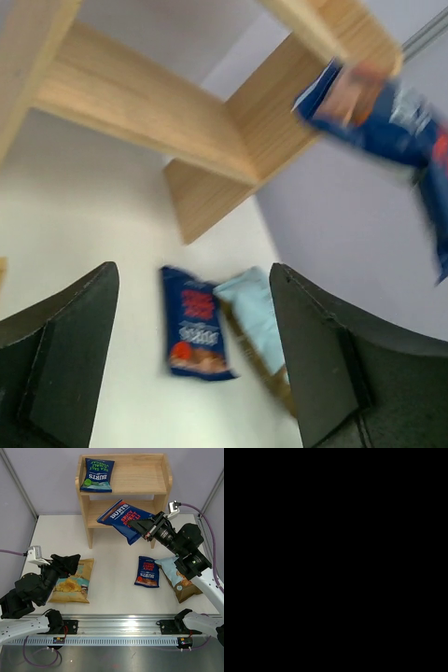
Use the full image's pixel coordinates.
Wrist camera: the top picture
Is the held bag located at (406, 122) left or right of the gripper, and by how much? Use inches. It's 5.4 in right.
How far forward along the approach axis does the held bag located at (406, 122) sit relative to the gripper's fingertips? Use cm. Approximately 13.0 cm.
